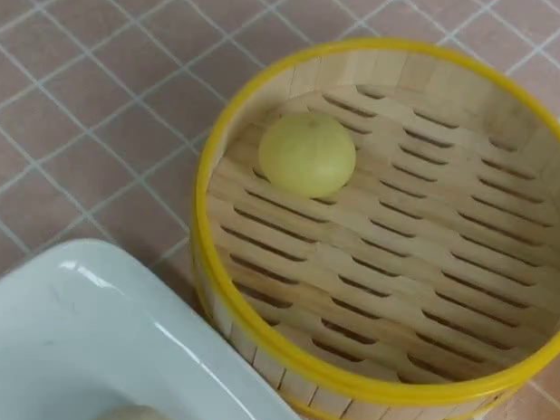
[request] Is the width of the basket @ (399, 291) too great for fingers that open to 100 millimeters? Answer yes or no.
[reply] Yes.
[request] Which way, right or left, should the basket @ (399, 291) be shifted to be centred horizontally in the image?
[reply] Left.
